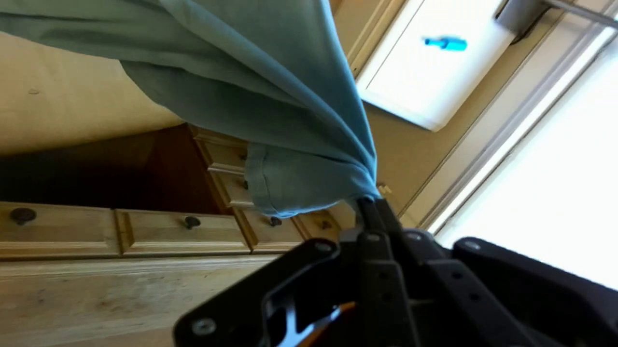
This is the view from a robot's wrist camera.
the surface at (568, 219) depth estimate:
0.766 metres.
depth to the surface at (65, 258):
0.533 metres.
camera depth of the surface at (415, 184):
0.956 metres.
